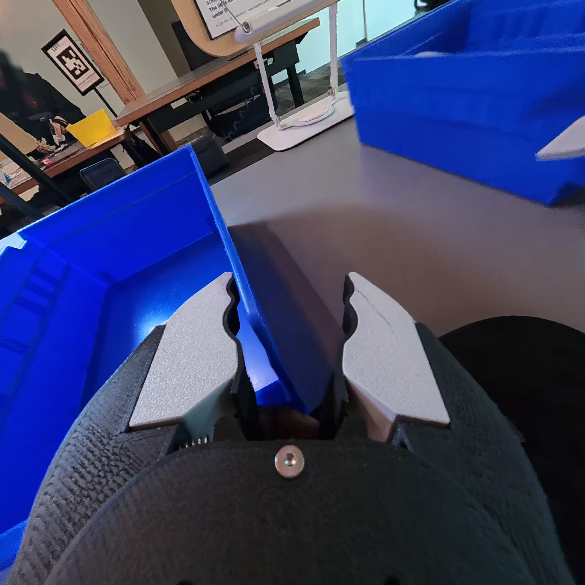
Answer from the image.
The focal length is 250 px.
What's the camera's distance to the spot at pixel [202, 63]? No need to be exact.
~185 centimeters.

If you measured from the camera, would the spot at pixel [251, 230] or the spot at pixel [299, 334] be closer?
The spot at pixel [299, 334].

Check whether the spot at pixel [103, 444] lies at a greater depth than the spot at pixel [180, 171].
No.

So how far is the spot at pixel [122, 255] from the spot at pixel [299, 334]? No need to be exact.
~27 centimeters.

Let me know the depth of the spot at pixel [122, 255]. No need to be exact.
~32 centimeters.

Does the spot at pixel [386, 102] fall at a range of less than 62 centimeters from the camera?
Yes.

